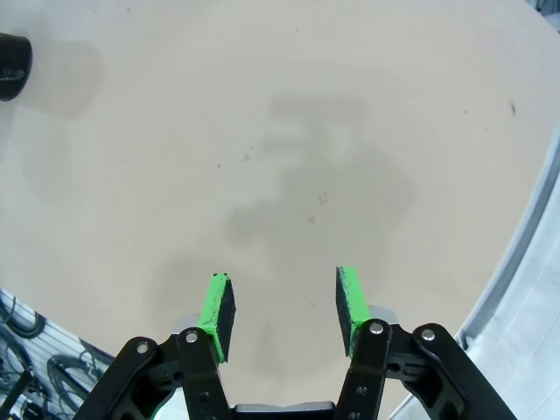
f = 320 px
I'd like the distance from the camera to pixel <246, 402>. 0.360 m
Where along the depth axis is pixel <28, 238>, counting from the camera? 0.301 m
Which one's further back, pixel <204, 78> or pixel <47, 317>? Pixel <47, 317>
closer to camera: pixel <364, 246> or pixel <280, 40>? Pixel <280, 40>
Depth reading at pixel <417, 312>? 0.322 m
